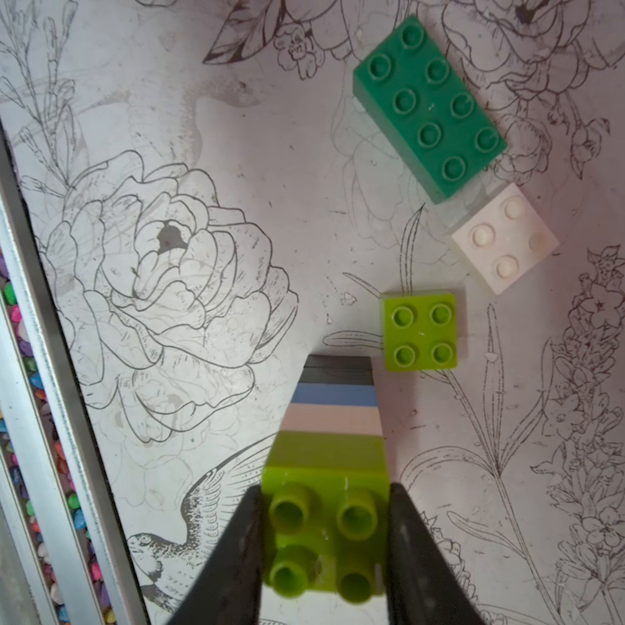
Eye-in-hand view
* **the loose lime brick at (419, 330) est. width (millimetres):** 32
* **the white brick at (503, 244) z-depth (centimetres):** 14.9
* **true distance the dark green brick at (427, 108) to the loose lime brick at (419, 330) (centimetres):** 8.7
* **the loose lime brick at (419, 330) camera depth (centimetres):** 15.6
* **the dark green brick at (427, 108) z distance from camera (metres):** 0.144
